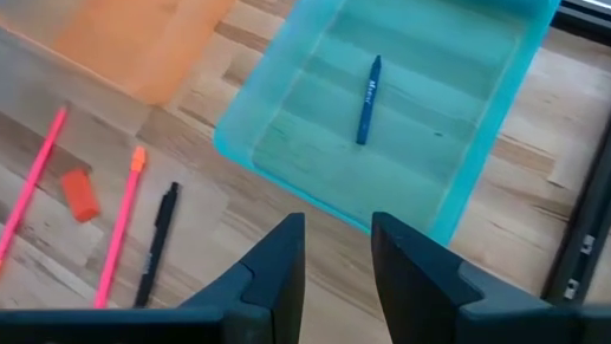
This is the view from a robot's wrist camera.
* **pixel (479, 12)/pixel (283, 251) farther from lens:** pixel (479, 12)
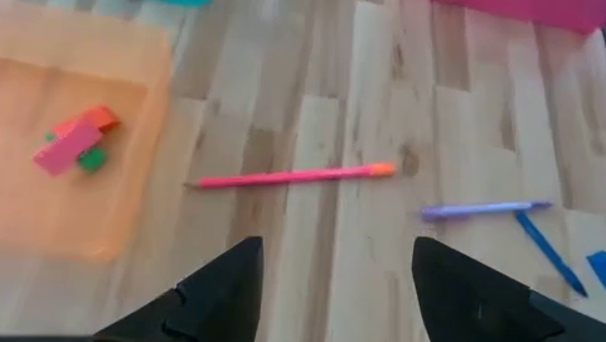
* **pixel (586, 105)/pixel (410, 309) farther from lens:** pixel (586, 105)
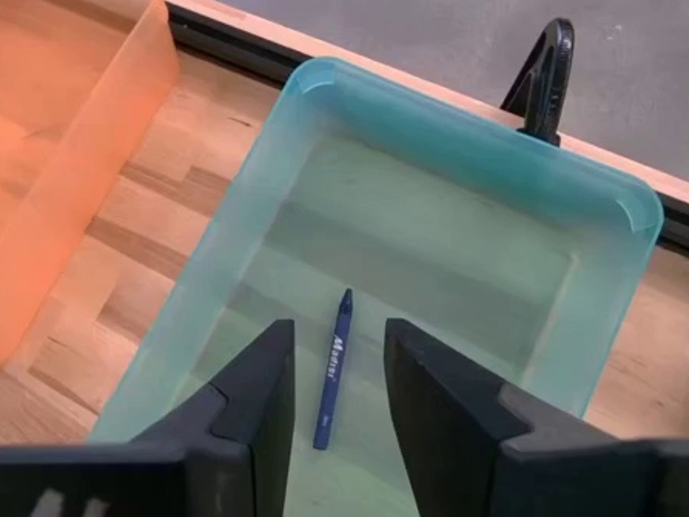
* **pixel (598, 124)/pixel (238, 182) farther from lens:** pixel (598, 124)
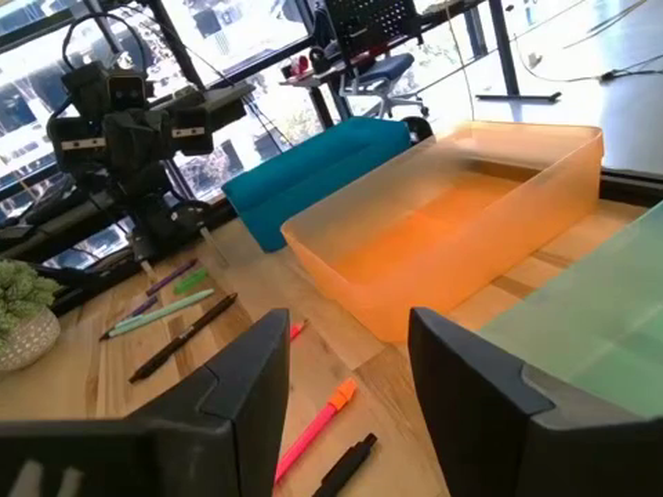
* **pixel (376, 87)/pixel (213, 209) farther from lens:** pixel (376, 87)
